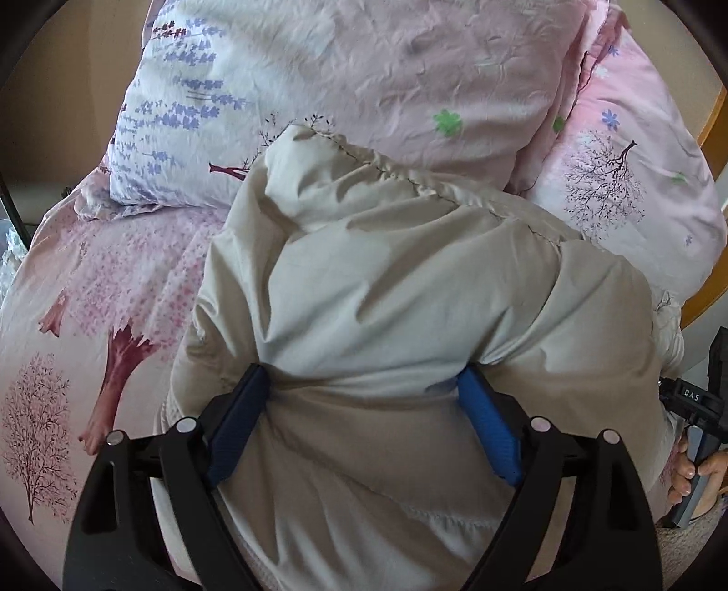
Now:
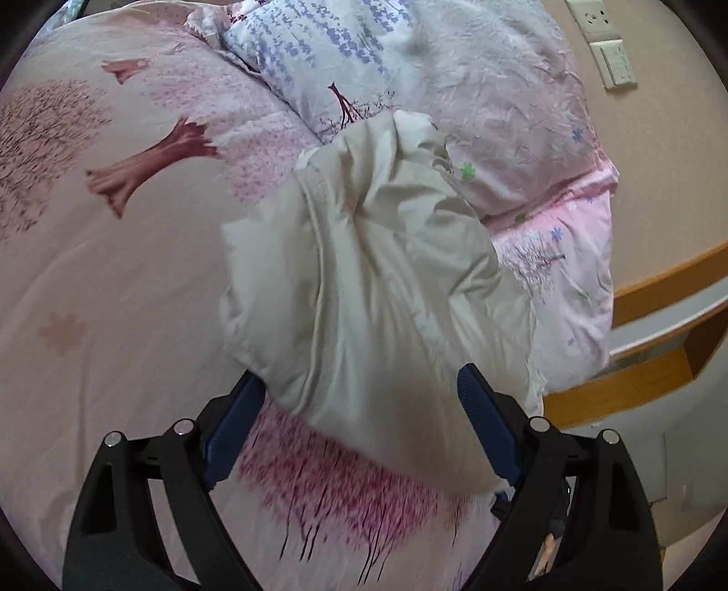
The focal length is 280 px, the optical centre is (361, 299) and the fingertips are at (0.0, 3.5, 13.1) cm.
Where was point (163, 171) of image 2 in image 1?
[120, 404]
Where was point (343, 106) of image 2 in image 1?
[240, 176]
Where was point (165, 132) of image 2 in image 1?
[104, 360]
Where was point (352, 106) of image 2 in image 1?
[248, 168]
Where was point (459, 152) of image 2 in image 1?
[417, 110]
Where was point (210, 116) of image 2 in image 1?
[130, 308]
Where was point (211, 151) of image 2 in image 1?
[146, 348]
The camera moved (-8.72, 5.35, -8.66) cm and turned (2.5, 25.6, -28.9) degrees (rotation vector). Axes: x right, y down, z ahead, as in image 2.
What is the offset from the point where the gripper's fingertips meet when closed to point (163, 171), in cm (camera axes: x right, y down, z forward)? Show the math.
Match in image 1: (120, 404)
Lens distortion: too large to triangulate
Depth by eye ≈ 12.2 cm
Right of the camera ≈ -11.8 cm
Down from the camera ≈ -7.6 cm
From the fingertips = (right, down, depth) - fingertips = (-11.8, -7.6, 12.2) - (0.0, 3.5, 13.1) = (-11.8, -11.1, -0.9) cm
Between the fingers? no
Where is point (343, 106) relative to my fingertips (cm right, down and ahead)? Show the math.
Match in image 1: (240, 176)
Lens distortion: significant, but it mostly cancels in the depth
Without the rotation = (240, 176) rotated by (-2.5, -25.6, 28.9) degrees = (163, 67)
Disparity in x = 163 - 343 = -180 px
Pixels from centre = 163 - 361 = -198 px
Depth = (focal length · move right - pixels from centre · move ahead) / disparity = (280 · (-8.72) - (-198) · (-8.66)) / (-180) = (-2441.6 - 1714.68) / (-180) = -4156.28 / (-180) = 23.1 cm
Right of the camera ≈ -1.8 cm
Down from the camera ≈ -19.3 cm
From the fingertips = (right, down, depth) - fingertips = (-1.8, -19.3, 23.1) - (0.0, 3.5, 13.1) = (-1.8, -22.8, 10.0) cm
Between the fingers? no
